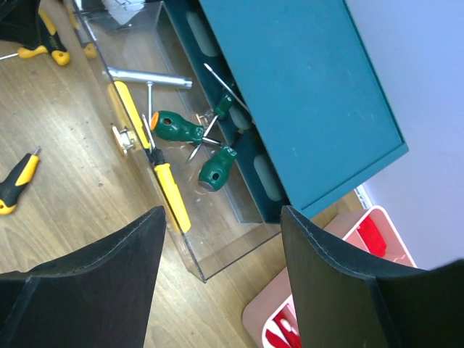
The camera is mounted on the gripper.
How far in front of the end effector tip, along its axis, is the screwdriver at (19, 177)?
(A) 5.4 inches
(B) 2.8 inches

(A)

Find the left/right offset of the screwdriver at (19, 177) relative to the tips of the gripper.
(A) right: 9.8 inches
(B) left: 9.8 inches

(B)

